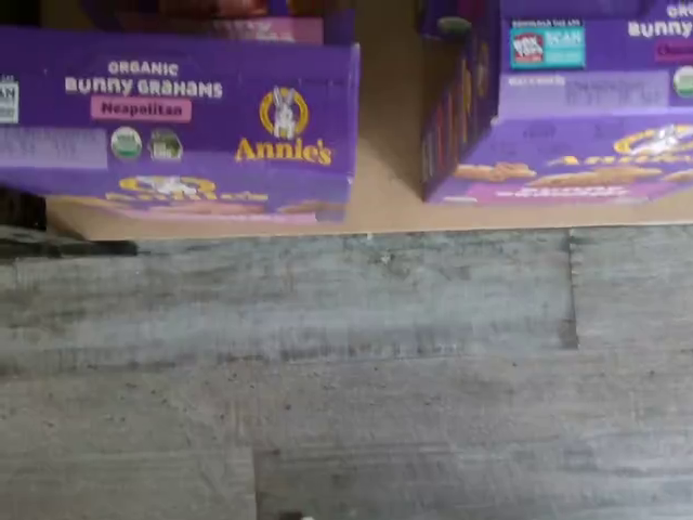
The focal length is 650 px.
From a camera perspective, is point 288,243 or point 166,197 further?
point 288,243

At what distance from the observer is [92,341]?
479 mm

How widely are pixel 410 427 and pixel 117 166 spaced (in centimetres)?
32.6

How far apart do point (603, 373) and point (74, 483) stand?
15.45 inches

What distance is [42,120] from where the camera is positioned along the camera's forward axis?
0.21m

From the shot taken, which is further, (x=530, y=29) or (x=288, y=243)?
(x=288, y=243)

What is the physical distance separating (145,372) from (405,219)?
0.729ft

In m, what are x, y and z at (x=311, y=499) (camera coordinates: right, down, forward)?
(-0.032, 0.165, 0.474)

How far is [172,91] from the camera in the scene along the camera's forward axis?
210mm

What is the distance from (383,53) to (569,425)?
0.959 feet

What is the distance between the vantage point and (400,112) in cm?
41.7

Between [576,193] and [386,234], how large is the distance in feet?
0.52

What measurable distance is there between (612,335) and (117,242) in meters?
0.36

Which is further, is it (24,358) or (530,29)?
(24,358)

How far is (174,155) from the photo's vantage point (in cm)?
21.1

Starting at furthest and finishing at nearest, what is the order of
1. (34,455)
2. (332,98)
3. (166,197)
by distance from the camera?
(34,455) → (166,197) → (332,98)

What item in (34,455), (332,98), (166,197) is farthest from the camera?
(34,455)

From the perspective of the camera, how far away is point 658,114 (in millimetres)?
219

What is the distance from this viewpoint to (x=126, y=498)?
47.3 cm

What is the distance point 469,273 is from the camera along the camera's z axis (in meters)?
0.48

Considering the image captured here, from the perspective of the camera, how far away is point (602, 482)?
0.48 metres

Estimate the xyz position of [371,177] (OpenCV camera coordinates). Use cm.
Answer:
(1.0, -6.0, 41.6)

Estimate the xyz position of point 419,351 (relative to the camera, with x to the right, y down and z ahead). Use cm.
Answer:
(4.7, 5.9, 48.1)
